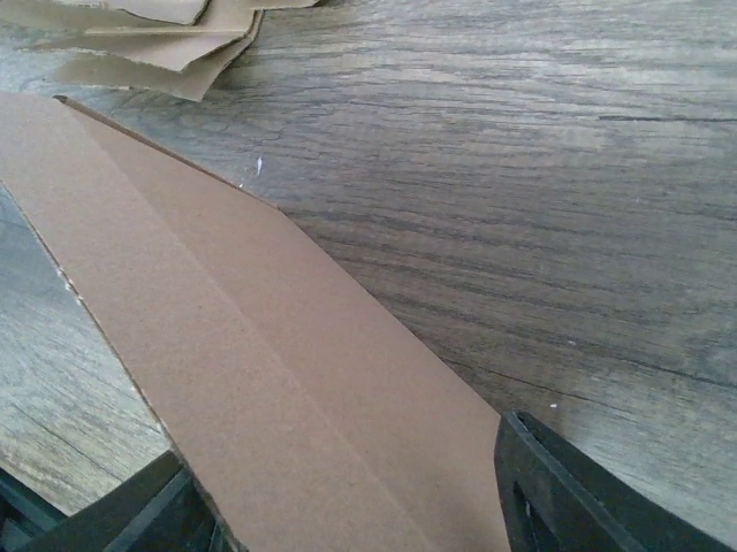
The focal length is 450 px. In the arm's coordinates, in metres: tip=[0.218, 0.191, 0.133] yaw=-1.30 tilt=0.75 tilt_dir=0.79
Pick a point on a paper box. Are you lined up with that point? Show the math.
Paper box: at (221, 296)
Where the gripper would land, going straight down: (373, 437)
Error right in the picture ≈ -0.034 m
Error up in the picture ≈ 0.031 m
Picture right, in the arm's axes = (cos(yaw), sin(yaw)) = (cos(-1.30), sin(-1.30)) = (0.267, -0.964)
Picture up, in the arm's axes = (-sin(yaw), cos(yaw)) = (0.964, 0.267)
Move = error right × picture right + error up × picture up = -0.034 × (0.267, -0.964) + 0.031 × (0.964, 0.267) = (0.021, 0.041) m
Goal = tip + move = (0.218, 0.191) + (0.021, 0.041) = (0.239, 0.232) m
Length of the move = √(0.021² + 0.041²) = 0.046 m
Lined up (within 0.02 m)? 0.046 ≥ 0.02, so no
